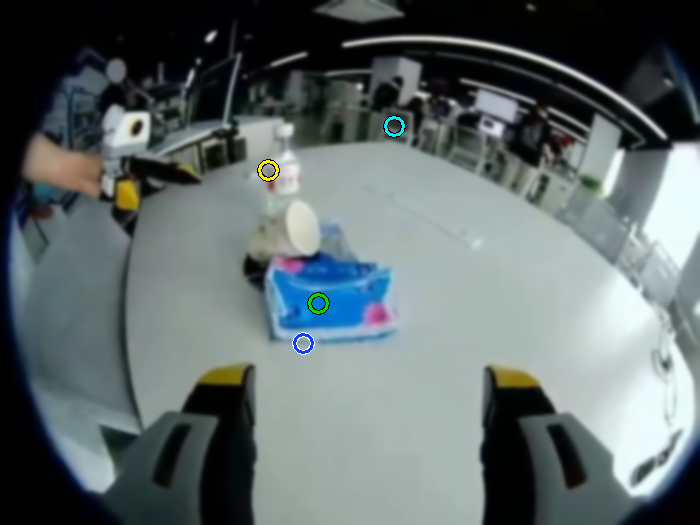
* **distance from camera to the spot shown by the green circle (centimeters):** 23
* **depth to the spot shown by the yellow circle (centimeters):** 33
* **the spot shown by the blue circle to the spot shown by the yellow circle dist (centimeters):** 27
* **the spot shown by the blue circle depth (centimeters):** 23
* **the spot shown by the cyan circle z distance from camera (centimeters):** 266
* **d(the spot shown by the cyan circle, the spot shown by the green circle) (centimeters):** 313
